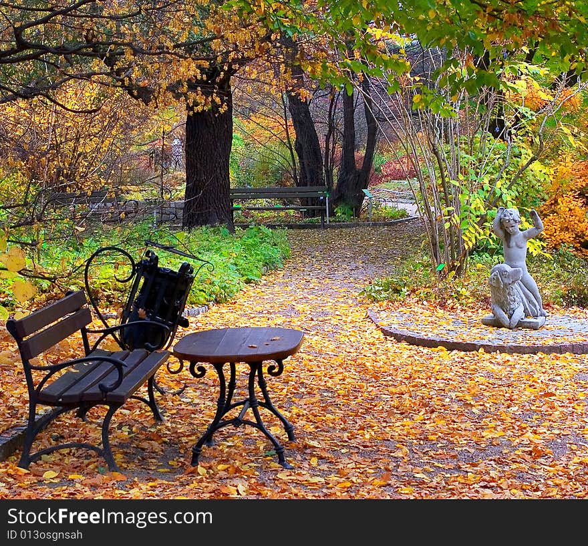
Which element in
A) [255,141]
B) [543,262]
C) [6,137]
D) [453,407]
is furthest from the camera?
[255,141]

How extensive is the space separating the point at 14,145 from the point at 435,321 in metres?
5.13

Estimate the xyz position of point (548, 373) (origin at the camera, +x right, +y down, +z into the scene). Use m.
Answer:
(2.18, 0.86, 6.57)

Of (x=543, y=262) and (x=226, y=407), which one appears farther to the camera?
(x=543, y=262)

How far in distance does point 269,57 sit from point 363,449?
5563 millimetres

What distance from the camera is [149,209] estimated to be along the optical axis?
6.61m

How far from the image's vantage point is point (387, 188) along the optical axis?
2964cm

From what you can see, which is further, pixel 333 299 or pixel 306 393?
pixel 333 299

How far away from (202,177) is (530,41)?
36.1 feet

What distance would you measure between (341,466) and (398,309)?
532 centimetres

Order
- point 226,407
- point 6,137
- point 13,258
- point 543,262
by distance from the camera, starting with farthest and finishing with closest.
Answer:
1. point 543,262
2. point 6,137
3. point 226,407
4. point 13,258

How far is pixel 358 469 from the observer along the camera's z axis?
4.20m

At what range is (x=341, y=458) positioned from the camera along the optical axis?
4.40 metres

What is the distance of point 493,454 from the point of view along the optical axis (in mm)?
4492

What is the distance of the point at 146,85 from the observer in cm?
816

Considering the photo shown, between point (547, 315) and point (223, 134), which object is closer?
point (547, 315)

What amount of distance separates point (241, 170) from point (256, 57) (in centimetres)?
1821

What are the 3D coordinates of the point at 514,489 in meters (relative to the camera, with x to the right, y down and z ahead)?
(1.11, 1.09, 3.86)

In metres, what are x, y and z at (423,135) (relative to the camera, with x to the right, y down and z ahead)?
(1.73, -1.84, 10.23)

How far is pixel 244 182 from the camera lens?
2598cm

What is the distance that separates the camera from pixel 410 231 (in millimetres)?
17938

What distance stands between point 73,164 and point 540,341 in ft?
18.3

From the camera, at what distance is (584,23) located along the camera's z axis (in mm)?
4691
